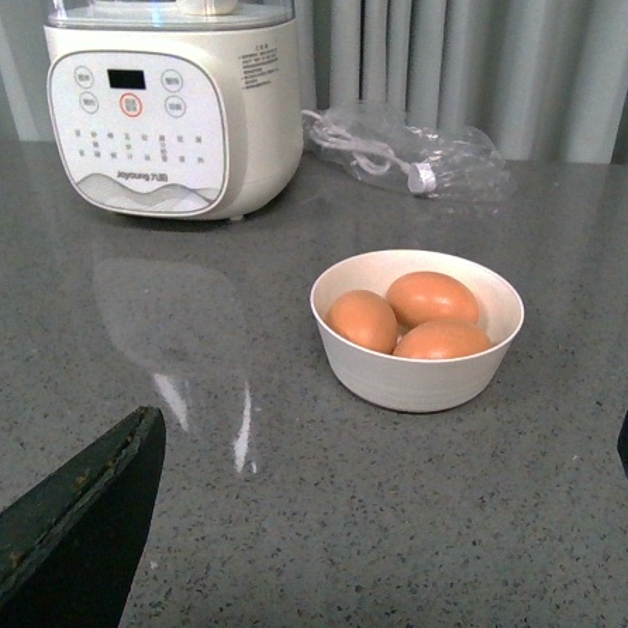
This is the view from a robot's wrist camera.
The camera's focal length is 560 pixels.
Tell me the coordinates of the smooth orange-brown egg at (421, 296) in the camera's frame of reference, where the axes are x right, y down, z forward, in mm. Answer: (51, 0, 336)
